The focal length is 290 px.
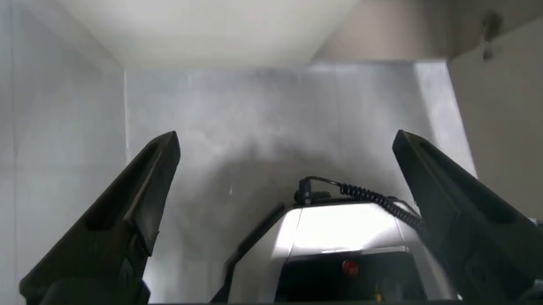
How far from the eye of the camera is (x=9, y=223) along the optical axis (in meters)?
0.309

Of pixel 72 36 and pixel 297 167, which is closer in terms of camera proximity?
pixel 72 36

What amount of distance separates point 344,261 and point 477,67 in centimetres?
54.5

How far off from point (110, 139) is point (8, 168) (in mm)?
284

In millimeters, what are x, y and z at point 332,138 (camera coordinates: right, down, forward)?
(169, -39, 794)

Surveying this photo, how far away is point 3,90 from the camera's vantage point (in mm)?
312

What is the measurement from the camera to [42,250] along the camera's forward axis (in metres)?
0.363

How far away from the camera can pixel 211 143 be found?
73.2 cm

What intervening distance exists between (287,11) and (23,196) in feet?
1.315

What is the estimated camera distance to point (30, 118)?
0.354 m

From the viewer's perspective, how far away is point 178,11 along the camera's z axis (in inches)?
14.07

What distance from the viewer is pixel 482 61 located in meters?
0.654

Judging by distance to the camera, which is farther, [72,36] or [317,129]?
[317,129]

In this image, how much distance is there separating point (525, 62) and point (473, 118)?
16.7cm

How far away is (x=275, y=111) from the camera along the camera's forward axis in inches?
29.98

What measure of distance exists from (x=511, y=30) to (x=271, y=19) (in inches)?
20.51

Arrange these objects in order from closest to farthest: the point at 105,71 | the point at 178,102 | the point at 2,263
the point at 2,263, the point at 105,71, the point at 178,102

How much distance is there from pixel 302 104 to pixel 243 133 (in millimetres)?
176

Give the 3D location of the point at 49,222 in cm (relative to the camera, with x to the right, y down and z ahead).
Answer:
(-30.1, 9.5, 38.0)

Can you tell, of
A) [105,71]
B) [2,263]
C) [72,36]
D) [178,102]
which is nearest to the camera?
[2,263]

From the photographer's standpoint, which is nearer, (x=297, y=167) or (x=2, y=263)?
(x=2, y=263)

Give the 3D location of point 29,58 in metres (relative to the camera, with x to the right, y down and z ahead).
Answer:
(-0.303, -0.117, 0.353)

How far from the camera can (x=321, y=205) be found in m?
0.511
